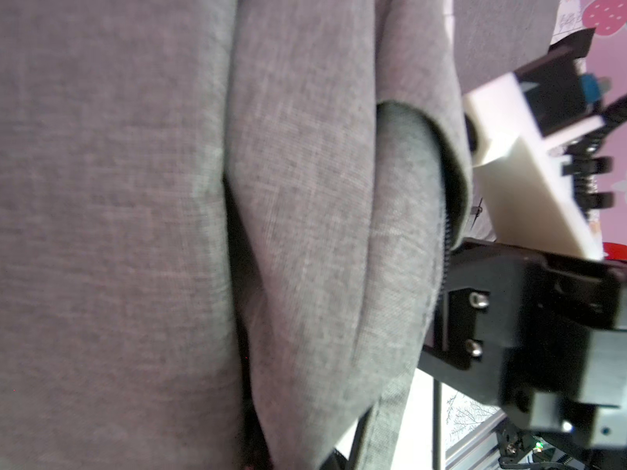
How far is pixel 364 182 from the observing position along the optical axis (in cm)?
6.4

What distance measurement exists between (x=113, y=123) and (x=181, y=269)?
0.102 feet

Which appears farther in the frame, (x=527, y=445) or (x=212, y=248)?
(x=527, y=445)

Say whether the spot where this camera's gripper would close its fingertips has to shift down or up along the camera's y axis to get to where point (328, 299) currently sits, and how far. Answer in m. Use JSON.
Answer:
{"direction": "up", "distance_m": 0.037}

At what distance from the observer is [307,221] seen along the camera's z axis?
6.1 centimetres

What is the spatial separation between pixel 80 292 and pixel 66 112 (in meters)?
0.036

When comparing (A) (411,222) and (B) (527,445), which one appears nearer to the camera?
(A) (411,222)

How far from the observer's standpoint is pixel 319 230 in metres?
0.062

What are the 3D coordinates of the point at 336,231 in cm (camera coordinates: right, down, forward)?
(0.5, -0.1, 6.3)

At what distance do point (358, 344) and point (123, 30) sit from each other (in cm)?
8.1

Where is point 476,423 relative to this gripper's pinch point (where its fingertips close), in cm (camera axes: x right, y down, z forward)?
(24.7, 21.0, 31.1)

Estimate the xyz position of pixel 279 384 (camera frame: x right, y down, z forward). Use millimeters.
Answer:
(-9, 36, 66)

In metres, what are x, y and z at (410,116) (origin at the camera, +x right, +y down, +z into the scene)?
(0.025, -0.029, 0.071)

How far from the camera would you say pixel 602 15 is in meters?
0.477

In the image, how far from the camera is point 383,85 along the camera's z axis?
69mm

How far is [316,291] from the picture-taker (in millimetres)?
64

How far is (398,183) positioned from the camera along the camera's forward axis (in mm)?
69

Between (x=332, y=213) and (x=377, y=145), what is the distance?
21mm

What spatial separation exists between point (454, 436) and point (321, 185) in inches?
18.64

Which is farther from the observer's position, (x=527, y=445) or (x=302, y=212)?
(x=527, y=445)

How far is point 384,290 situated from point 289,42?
5.9 cm

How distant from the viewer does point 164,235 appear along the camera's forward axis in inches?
2.20

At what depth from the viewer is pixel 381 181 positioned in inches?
2.69

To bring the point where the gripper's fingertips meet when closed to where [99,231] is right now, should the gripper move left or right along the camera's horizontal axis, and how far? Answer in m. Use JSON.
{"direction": "left", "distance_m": 0.040}

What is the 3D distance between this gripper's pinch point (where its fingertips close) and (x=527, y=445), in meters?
0.555
